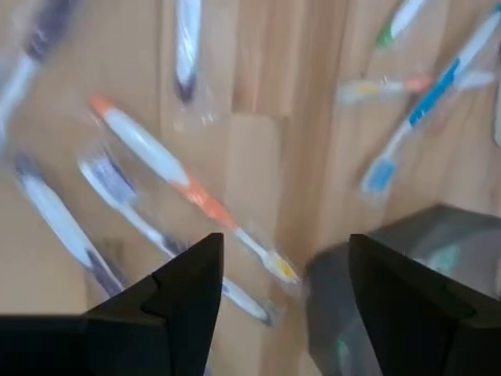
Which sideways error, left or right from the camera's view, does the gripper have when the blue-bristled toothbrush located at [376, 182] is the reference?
left
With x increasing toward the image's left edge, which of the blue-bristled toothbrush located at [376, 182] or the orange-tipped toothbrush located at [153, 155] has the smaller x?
the blue-bristled toothbrush
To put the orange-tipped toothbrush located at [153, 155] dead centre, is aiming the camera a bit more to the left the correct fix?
yes
